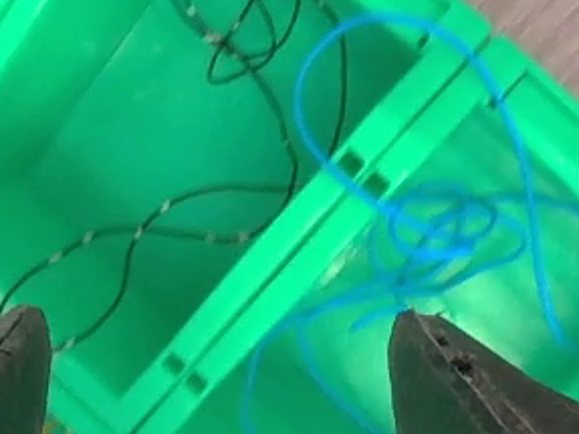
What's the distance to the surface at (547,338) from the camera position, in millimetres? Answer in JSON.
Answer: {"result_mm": 335}
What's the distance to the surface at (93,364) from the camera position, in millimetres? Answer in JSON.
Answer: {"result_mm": 299}
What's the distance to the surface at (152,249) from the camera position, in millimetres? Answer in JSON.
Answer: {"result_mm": 362}
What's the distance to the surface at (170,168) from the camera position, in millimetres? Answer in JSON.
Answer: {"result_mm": 356}
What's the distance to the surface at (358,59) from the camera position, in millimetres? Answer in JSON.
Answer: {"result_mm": 330}
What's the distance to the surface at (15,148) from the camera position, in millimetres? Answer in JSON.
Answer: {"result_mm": 339}
